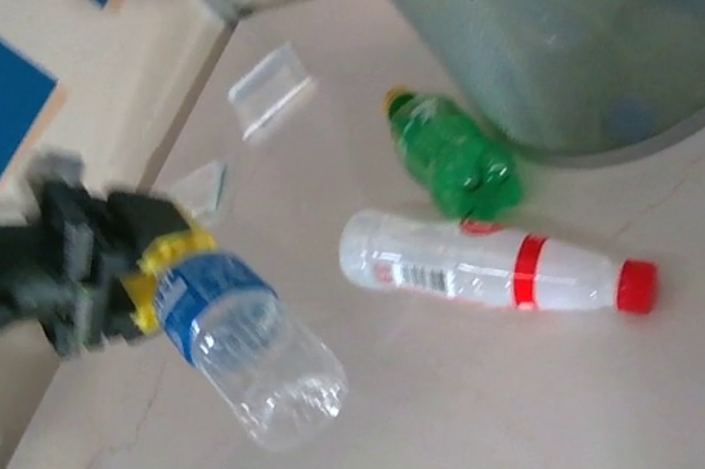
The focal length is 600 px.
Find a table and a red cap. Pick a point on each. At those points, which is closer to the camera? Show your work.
Table: pixel (413, 426), depth ≈ 39.6 cm
Red cap: pixel (638, 287), depth ≈ 32.6 cm
Compare the depths: 32.6 < 39.6
Closer to the camera: red cap
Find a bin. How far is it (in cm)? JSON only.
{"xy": [581, 43], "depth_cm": 29.5}
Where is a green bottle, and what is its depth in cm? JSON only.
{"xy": [457, 158], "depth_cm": 40.0}
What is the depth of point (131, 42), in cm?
75.3
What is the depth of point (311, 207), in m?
0.552
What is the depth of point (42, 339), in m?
0.718
